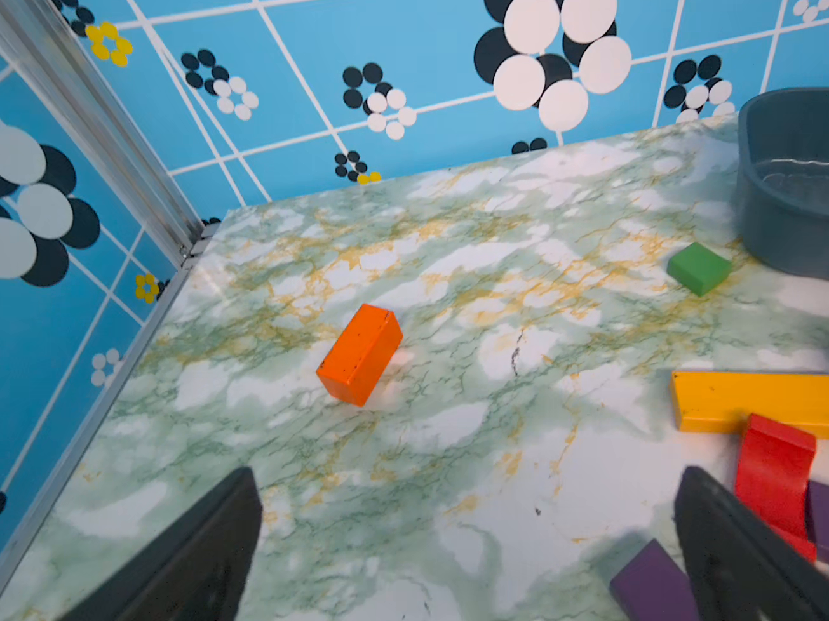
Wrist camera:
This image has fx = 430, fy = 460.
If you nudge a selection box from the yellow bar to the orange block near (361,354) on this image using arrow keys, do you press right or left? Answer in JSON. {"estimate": "left"}
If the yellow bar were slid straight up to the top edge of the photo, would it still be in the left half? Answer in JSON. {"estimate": "no"}
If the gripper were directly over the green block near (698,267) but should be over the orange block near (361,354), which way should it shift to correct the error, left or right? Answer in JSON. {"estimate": "left"}
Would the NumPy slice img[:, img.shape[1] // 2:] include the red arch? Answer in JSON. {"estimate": "yes"}
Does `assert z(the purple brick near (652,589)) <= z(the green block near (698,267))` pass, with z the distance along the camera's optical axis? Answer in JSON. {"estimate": "yes"}
